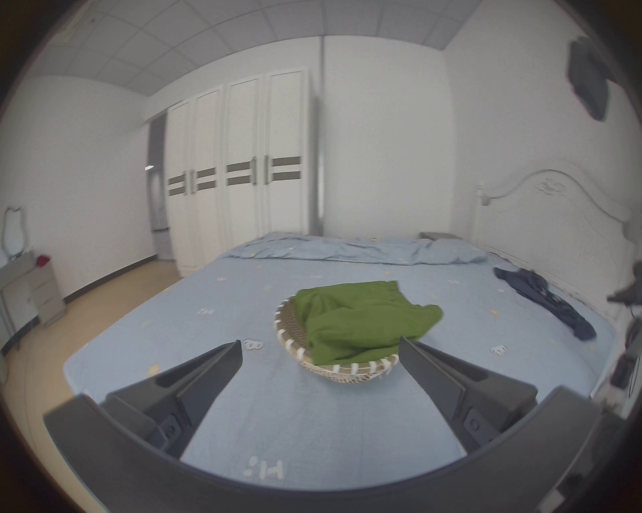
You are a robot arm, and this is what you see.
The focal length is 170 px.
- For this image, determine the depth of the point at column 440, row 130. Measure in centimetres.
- Looks like 146.5 cm.
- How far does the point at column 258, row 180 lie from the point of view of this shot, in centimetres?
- I'd estimate 134.7 cm.
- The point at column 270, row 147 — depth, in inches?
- Looks like 49.3 in.
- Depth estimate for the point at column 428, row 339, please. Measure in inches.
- Estimated at 13.9 in.
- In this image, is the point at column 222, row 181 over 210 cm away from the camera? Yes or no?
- No.
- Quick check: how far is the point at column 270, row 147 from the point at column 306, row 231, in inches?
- It comes to 30.7 in.
